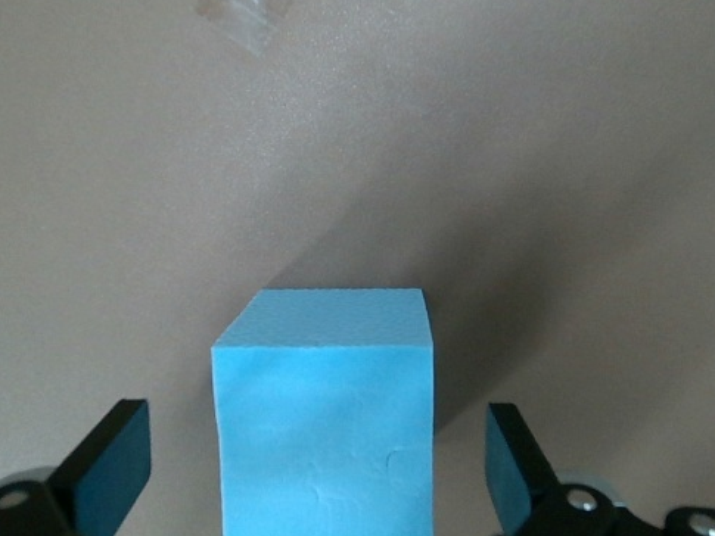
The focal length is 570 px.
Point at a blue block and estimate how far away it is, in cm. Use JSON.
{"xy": [323, 371], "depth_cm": 14.8}
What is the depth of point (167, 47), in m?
0.202
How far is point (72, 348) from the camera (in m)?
0.214
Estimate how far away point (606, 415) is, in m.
0.209
